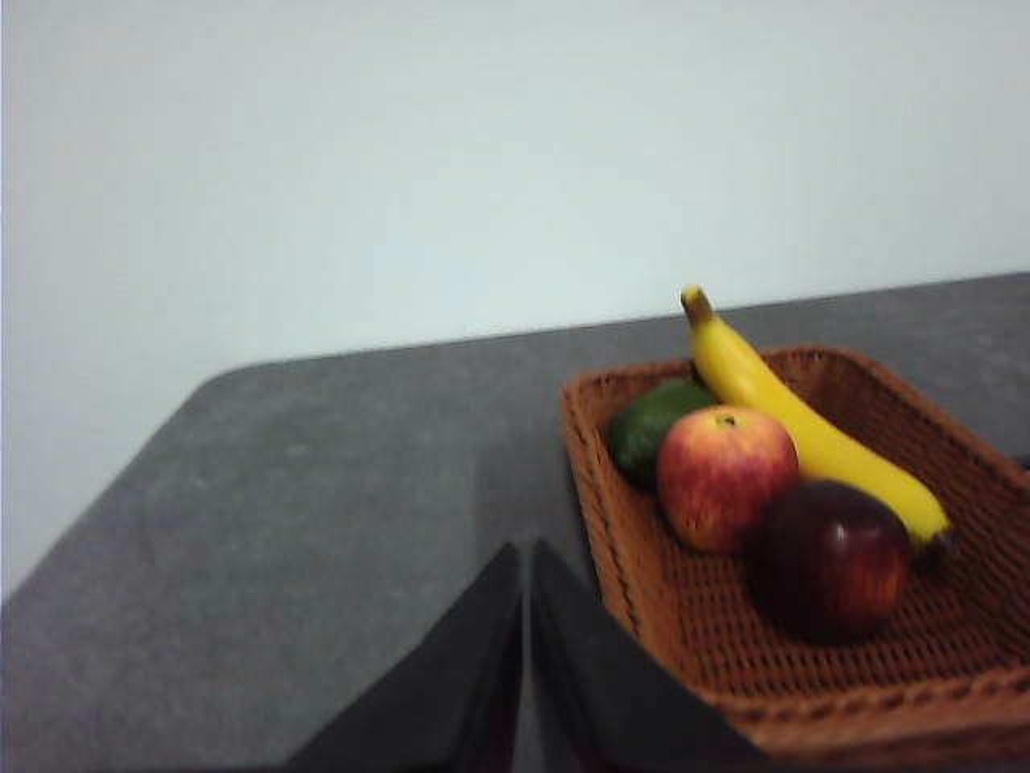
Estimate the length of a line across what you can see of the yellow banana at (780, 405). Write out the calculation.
Physical size ≈ 17.7 cm
Endpoints: (691, 327), (933, 540)
Size in pixels = √((933 − 691)² + (540 − 327)²) = 322 px
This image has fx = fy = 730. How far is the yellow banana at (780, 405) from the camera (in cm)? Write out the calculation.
Distance from the camera = focal length × physical size ÷ size in pixels = 730 × 17.7 ÷ 322 = 40.1 cm
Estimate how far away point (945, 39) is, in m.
0.676
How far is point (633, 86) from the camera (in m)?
0.665
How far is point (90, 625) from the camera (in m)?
0.385
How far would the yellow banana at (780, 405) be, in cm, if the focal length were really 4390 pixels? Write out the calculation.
Distance from the camera = focal length × physical size ÷ size in pixels = 4390 × 17.7 ÷ 322 = 241.3 cm
